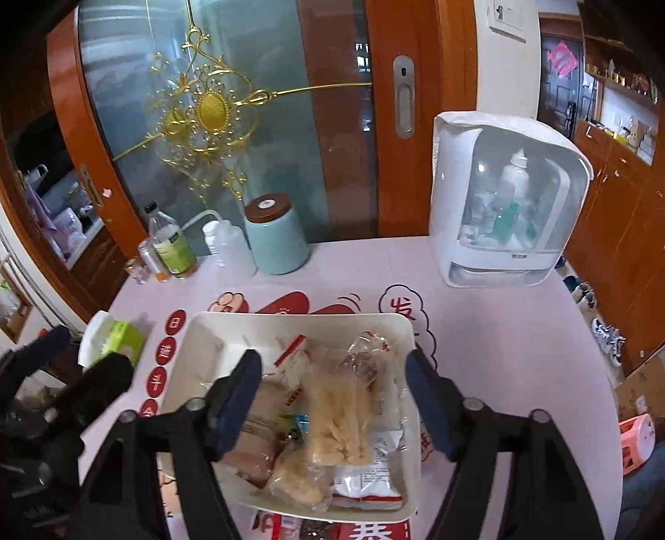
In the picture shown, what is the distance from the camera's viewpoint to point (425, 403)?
0.088m

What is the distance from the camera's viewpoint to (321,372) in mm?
302

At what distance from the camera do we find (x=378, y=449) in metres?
0.233

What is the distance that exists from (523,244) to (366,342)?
0.306 meters

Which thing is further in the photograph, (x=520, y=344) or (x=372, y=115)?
(x=372, y=115)

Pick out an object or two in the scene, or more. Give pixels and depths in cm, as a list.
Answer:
- puffed-snack bag (339,420): 24.3 cm

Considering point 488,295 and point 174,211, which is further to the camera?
point 174,211

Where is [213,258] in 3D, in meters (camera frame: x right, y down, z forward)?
(-0.292, -0.068, 0.570)

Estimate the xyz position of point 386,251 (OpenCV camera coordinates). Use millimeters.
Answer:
(109, -71, 515)

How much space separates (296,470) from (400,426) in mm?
137

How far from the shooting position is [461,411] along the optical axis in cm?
7.2

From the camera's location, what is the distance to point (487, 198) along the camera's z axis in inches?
11.82

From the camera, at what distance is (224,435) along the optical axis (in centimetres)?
6.9

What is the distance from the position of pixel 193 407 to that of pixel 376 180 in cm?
50.7

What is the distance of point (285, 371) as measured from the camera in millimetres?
330

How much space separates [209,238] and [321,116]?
33.2 cm

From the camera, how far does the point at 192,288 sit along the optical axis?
50.9 cm

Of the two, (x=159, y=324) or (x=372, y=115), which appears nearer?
(x=372, y=115)
